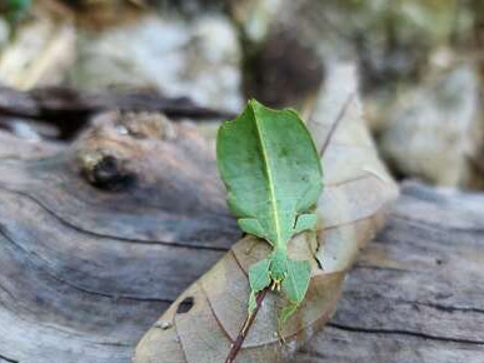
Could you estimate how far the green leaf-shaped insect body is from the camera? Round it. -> 26 cm
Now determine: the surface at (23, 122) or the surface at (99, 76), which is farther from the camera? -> the surface at (99, 76)
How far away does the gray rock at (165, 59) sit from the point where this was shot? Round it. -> 55 cm
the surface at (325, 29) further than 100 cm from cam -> no
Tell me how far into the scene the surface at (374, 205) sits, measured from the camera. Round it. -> 27 cm
